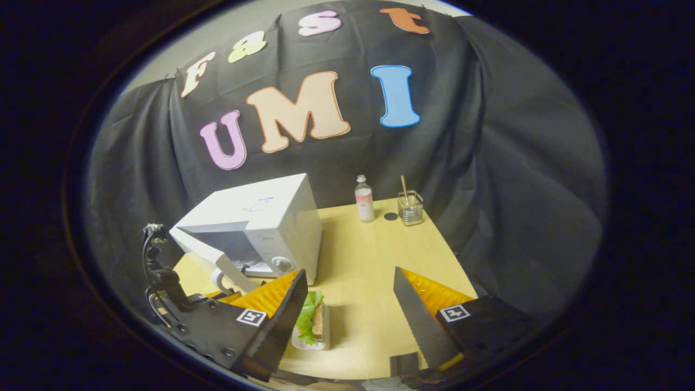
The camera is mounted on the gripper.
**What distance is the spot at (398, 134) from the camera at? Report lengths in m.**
0.610m

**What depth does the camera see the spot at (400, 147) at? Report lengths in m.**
0.639m

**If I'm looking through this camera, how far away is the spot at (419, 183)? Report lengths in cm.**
72.0cm

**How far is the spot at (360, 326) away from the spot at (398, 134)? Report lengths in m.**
0.703m

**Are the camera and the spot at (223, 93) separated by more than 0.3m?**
yes

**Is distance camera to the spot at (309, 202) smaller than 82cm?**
yes

